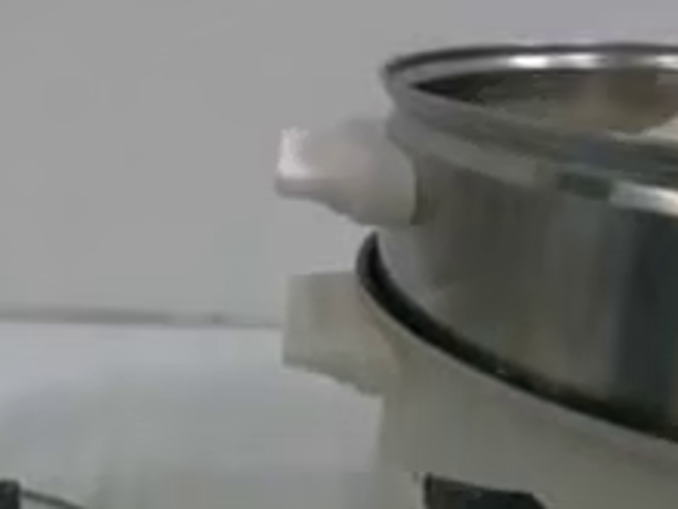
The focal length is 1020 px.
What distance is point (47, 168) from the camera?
2.208 feet

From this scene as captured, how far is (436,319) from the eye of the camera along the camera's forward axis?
32.1cm

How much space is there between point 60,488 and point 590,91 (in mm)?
313

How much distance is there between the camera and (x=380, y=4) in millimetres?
663

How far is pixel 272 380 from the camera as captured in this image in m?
0.639

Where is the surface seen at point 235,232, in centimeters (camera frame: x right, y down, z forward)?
(-7.4, -1.5, 70.2)

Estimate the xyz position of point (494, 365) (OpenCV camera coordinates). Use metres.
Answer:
(0.042, 0.031, 0.295)

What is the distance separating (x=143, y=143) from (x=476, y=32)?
0.229m

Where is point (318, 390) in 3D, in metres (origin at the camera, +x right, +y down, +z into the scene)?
(-0.015, 0.083, 0.629)

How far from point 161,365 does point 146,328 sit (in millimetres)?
61

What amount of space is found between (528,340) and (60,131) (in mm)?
463

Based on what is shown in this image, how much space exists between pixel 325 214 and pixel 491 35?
0.158 metres

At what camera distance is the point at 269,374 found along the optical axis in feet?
2.129

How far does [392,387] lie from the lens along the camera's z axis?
0.345 m

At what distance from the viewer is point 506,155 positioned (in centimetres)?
28.2

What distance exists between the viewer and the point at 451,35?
2.212 ft

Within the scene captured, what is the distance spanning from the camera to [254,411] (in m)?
0.594

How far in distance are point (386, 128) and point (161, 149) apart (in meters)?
0.353
